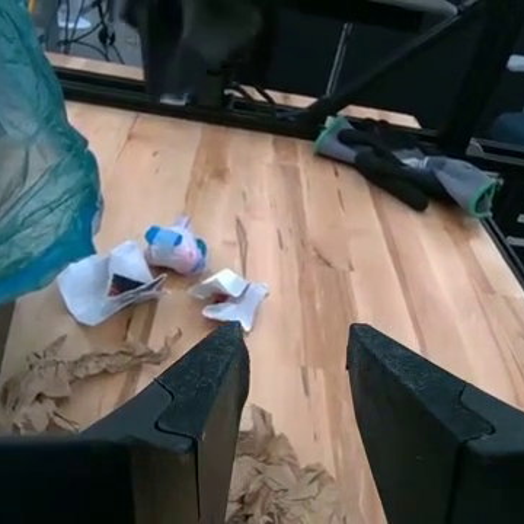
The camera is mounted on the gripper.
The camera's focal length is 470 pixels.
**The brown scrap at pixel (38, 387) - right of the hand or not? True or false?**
False

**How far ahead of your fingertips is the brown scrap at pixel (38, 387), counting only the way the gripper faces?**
~11.8 centimeters

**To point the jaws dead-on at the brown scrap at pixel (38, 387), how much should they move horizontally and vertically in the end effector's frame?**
12.8 centimeters left and 9.2 centimeters down

